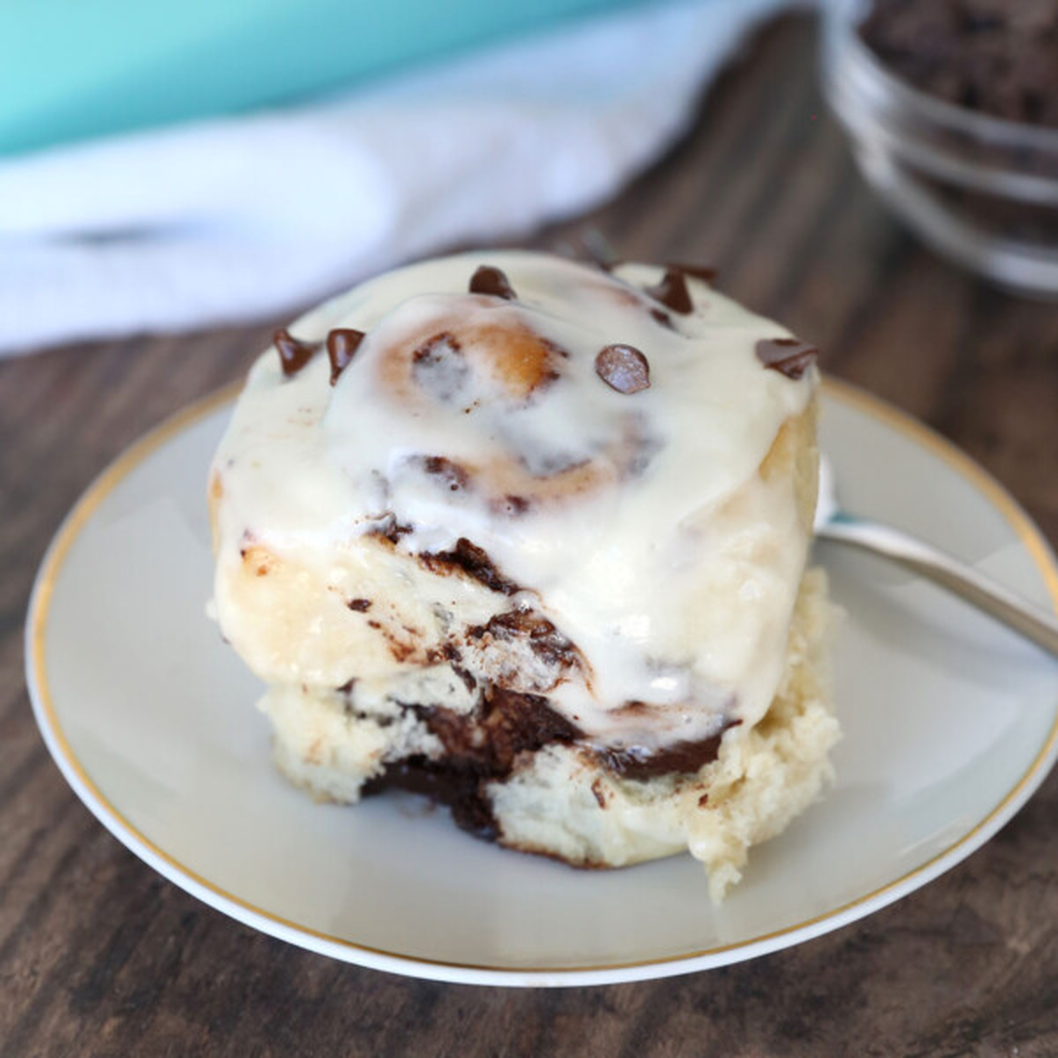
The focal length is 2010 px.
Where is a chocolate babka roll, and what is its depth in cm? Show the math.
Location: (538, 554)
Endpoints: (274, 348), (824, 782)
Size in the image = √((824 − 274)² + (782 − 348)²) = 701 px
Real size ≈ 10.0 cm
Distance from the camera = focal length × real size / size in the image = 2010 × 10.0 / 701 = 28.7 cm
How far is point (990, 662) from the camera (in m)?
0.320
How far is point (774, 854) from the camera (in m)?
0.291
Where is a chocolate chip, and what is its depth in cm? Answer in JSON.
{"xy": [787, 355], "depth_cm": 29.2}
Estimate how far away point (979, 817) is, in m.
0.288
